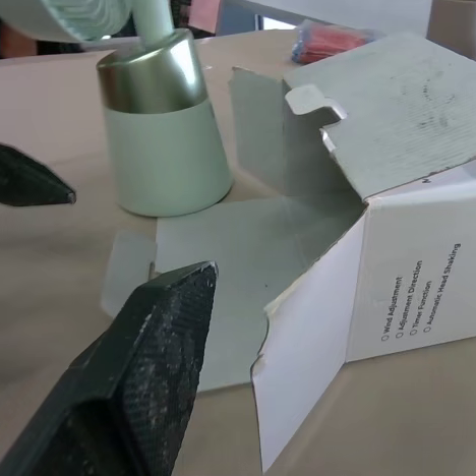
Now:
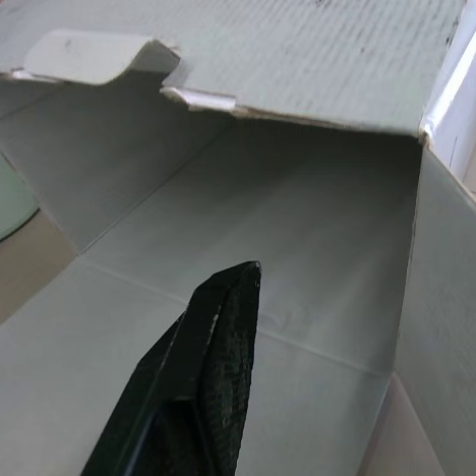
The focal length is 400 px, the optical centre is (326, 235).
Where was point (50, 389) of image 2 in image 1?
[230, 310]
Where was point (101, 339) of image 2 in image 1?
[265, 290]
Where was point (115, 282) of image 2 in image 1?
[277, 255]
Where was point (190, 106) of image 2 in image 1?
moved
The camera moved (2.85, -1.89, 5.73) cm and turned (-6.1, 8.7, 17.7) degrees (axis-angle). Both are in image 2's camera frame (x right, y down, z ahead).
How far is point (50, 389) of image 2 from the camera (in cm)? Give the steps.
Same point in image 1: (230, 310)
Lens distortion: too large to triangulate
Estimated depth ≈ 13.5 cm
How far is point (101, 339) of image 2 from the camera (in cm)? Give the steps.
Same point in image 1: (265, 290)
Lens distortion: small
With the camera's turn undone = (265, 290) rotated by (6.1, -8.7, -17.7) degrees = (217, 274)
Parallax in x = 217 − 101 = 116 px
Pixels from centre = 217 − 326 = -109 px
Depth = (focal length × move right − pixels from centre × move ahead) / parallax = (400 × 2.85 − (-109) × 5.73) / 116 = (1140 − (-624.57)) / 116 = 1764.57 / 116 = 15.2 cm
